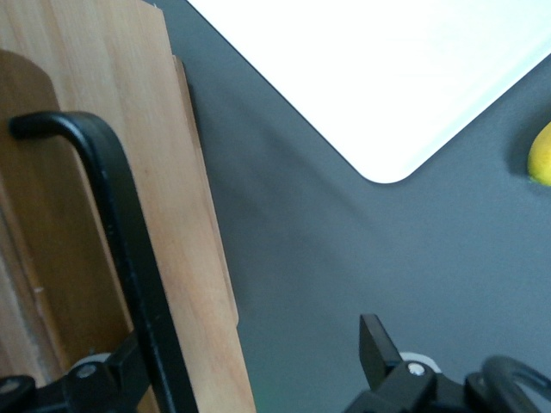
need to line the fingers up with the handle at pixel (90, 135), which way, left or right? Going by the photo, left.
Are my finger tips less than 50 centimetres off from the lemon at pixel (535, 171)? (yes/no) yes
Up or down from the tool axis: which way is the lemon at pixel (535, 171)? It's up in the gripper's frame.
